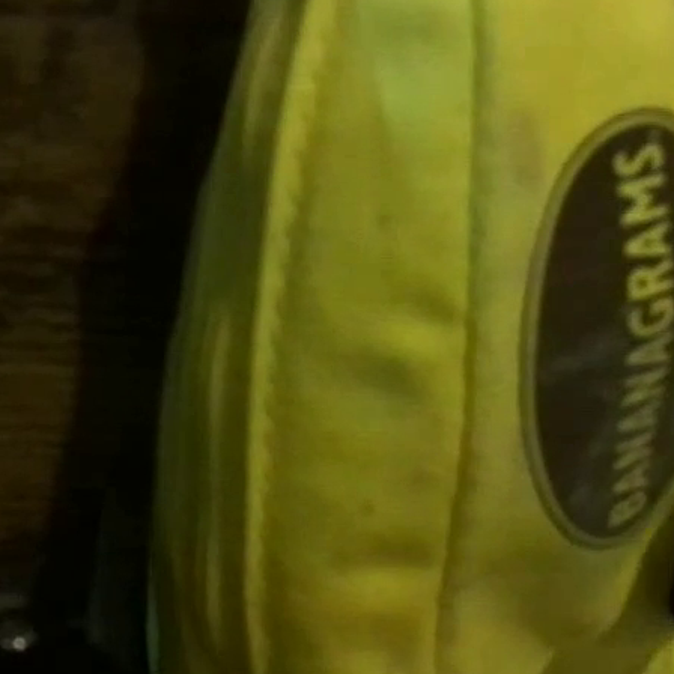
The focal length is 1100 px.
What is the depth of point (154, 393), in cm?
16.9
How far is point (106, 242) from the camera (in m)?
0.16
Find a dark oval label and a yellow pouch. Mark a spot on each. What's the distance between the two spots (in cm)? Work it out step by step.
Dark oval label: pixel (632, 321), depth ≈ 12.5 cm
Yellow pouch: pixel (471, 358), depth ≈ 12.3 cm
Gap in the image plane ≈ 1.9 cm
Depth gap = 12.5 - 12.3 = 0.2 cm
Distance = sqrt(gap in the image plane^2 + depth gap^2) = sqrt(1.9^2 + 0.2^2) = 1.9 cm
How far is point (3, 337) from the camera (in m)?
0.16
